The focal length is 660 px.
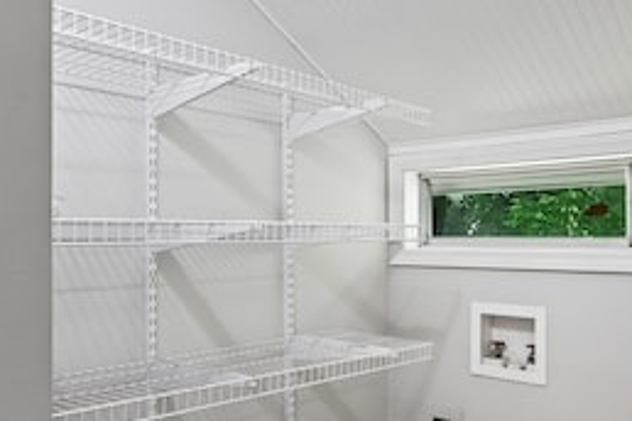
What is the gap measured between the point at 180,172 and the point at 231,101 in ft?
0.91

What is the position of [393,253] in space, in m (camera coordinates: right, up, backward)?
(0.31, -0.17, -2.55)

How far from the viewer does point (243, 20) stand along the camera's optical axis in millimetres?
2082

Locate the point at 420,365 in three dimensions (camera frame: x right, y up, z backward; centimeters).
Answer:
(40, -58, -245)

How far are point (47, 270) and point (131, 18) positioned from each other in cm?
138

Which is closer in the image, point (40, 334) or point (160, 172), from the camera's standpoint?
point (40, 334)

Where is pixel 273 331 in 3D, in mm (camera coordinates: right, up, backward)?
(-124, -388, -2149)

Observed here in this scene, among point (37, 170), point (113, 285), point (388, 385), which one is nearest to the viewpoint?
point (37, 170)

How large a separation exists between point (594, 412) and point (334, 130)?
50.0 inches

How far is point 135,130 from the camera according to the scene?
6.04 ft

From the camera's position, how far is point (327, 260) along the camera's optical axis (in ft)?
7.62

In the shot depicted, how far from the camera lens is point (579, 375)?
2005 millimetres

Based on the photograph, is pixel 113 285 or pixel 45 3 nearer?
pixel 45 3

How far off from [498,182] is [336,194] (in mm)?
594

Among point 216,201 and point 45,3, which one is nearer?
point 45,3

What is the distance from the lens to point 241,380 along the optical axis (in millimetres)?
1601

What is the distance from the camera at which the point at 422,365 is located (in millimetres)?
2442

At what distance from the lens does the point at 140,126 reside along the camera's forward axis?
1847 mm

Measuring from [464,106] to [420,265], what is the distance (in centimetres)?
63

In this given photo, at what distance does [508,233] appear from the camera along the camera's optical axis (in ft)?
7.66

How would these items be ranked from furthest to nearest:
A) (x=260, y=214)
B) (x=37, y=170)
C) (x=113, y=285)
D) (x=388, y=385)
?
1. (x=388, y=385)
2. (x=260, y=214)
3. (x=113, y=285)
4. (x=37, y=170)

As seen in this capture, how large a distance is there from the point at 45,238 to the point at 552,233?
6.33ft

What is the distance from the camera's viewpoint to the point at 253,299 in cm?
210
